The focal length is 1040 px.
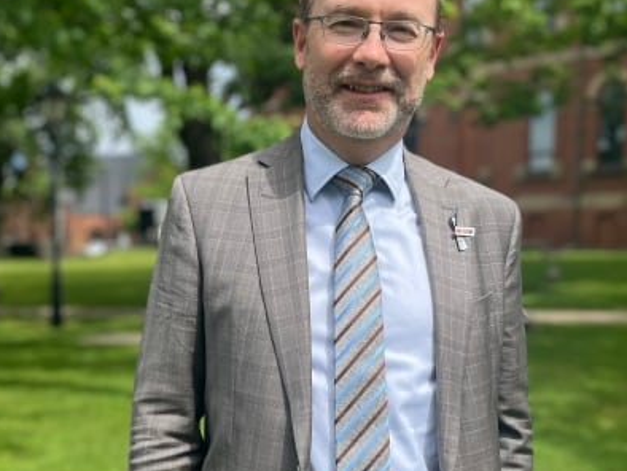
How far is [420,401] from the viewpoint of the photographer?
204cm

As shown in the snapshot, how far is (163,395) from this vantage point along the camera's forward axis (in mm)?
2022

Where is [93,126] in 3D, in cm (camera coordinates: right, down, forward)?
(-675, -332, 3202)

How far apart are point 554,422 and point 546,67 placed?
626 inches

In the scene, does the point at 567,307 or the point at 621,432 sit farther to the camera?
the point at 567,307

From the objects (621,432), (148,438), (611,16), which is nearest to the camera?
(148,438)

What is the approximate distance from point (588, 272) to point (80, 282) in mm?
14990

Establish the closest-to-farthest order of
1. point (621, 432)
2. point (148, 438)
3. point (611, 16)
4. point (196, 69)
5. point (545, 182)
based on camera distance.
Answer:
1. point (148, 438)
2. point (621, 432)
3. point (611, 16)
4. point (196, 69)
5. point (545, 182)

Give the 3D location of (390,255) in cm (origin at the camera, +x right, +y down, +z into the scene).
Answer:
(15, 4, 210)

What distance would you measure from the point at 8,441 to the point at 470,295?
298 inches

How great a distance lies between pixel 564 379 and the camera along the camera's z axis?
1162cm

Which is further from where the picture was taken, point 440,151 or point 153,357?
point 440,151

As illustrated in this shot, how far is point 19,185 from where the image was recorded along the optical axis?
198ft

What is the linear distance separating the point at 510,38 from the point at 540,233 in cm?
2639

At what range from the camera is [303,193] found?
211 cm

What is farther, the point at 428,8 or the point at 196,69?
the point at 196,69

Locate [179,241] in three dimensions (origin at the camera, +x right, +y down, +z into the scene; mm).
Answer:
(-264, 11, 2036)

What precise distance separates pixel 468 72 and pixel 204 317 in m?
19.4

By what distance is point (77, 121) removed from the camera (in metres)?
25.3

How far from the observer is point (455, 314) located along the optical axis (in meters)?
2.06

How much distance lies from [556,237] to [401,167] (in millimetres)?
44602

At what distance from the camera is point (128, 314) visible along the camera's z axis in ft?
68.7

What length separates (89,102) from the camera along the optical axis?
2461 centimetres
